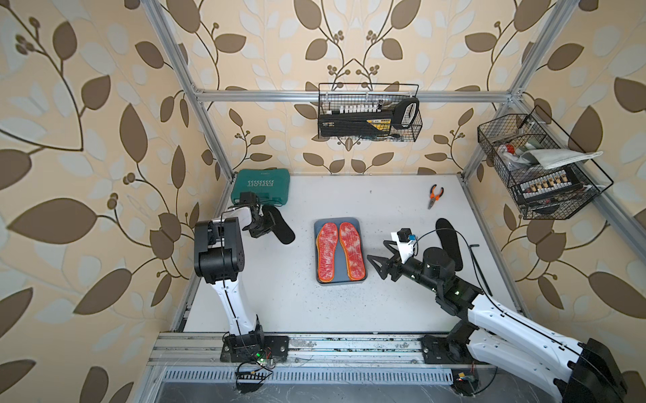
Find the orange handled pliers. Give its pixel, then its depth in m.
(433, 197), 1.128 m
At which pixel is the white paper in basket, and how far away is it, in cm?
(547, 158), 65.3 cm
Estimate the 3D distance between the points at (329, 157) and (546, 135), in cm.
79.5
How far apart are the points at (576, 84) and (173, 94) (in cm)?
124.6
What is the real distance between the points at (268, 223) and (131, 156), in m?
0.45
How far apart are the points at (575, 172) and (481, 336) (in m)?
0.50
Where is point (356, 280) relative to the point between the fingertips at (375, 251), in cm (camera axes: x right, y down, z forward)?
-4.8, 12.7, 11.7
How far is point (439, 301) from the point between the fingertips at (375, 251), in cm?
22.3
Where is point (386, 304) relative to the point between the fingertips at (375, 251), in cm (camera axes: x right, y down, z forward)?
5.4, 20.0, 8.4
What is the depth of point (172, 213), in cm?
84.4
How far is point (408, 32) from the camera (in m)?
0.79
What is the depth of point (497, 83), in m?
0.91
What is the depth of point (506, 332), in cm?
50.1
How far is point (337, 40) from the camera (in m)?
0.81
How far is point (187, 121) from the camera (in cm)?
93.8
